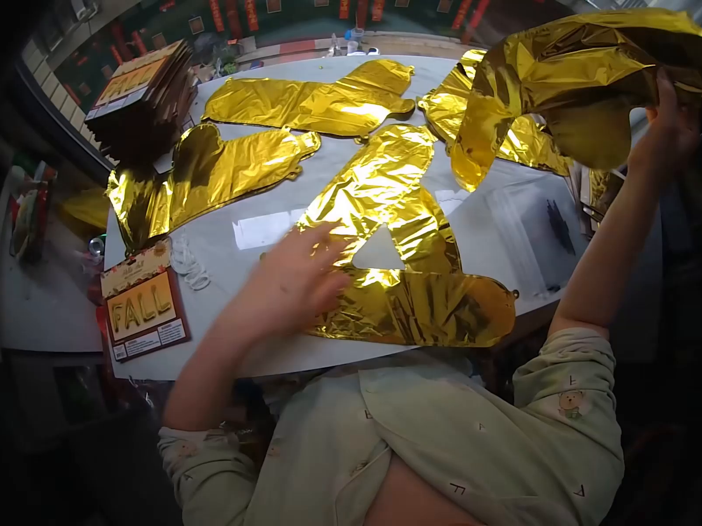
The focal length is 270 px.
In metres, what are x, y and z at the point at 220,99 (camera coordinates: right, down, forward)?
(-0.274, -0.322, 0.425)

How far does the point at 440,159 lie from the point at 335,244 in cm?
24.6

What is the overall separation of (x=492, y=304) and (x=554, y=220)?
0.232 metres

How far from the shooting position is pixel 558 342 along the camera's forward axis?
25.8 cm

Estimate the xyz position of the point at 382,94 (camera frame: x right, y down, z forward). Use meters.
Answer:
(0.052, -0.318, 0.434)

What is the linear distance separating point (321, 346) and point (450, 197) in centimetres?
30.3

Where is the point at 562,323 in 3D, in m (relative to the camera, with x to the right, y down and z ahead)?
(0.290, 0.089, 0.283)

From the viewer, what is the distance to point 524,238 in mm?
397

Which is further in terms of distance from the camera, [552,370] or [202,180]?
[202,180]

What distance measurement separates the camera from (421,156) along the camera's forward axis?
0.419 metres

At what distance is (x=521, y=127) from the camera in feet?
1.439

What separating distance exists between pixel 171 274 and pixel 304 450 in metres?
0.313

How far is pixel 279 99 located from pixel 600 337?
64.1 centimetres

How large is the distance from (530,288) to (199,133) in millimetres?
662

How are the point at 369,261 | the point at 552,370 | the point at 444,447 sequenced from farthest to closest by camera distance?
the point at 369,261 → the point at 552,370 → the point at 444,447

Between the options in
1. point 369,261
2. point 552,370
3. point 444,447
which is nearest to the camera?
point 444,447

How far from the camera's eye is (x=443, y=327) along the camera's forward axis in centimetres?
36.6

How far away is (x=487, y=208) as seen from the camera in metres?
0.406

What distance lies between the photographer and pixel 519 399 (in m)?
0.287

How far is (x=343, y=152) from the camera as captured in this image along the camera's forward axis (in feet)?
1.361

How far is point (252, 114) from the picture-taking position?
0.423 meters

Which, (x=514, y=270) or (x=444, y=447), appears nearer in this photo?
(x=444, y=447)

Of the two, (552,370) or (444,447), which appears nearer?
(444,447)
